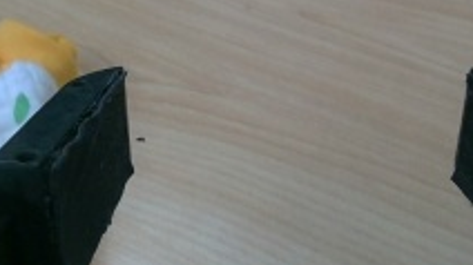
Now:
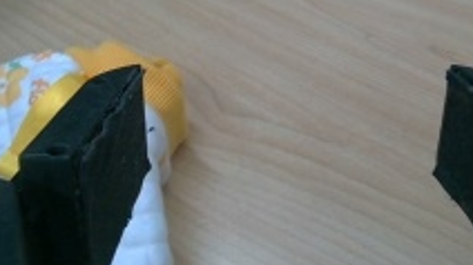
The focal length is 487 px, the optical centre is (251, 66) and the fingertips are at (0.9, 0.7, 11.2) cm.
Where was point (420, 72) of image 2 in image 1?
[290, 32]
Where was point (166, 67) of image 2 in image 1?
[61, 42]
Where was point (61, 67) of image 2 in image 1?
out of view
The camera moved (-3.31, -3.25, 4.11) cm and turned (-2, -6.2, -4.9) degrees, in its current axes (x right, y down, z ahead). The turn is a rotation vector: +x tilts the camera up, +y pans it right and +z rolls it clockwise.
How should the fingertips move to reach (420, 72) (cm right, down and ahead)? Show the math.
In image 1: (290, 32)
Lens distortion: small
Corrected for the turn = (290, 32) rotated by (2, 6.2, 4.9) degrees = (347, 20)
Shift in x = 347 - 420 = -73 px
Pixels from centre = 347 - 251 = 96 px
Depth = (focal length × move right - pixels from centre × move ahead) / shift = (487 × (-3.31) - 96 × 4.11) / (-73) = (-1611.97 - 394.56) / (-73) = -2006.53 / (-73) = 27.5 cm
Right of the camera = (x - centre x) × depth / focal length = (420 - 251) × 27.5 / 487 = 9.5 cm
Down from the camera = (y - centre y) × depth / focal length = (72 - 66) × 27.5 / 487 = 0.3 cm
From the fingertips = (right, down, depth) - fingertips = (9.5, 0.3, 27.5) - (0.9, 0.7, 11.2) = (8.6, -0.4, 16.3) cm
Between the fingers? no
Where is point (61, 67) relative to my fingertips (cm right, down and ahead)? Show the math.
In image 1: out of view, so can't triangulate
Depth ≈ 21.1 cm
Right of the camera = (x - centre x) × depth / focal length = (61 - 251) × 21.1 / 487 = -8.2 cm
Down from the camera = (y - centre y) × depth / focal length = (67 - 66) × 21.1 / 487 = 0.0 cm
From the fingertips = (right, down, depth) - fingertips = (-8.2, 0.0, 21.1) - (0.9, 0.7, 11.2) = (-9.1, -0.7, 9.9) cm
Between the fingers? no
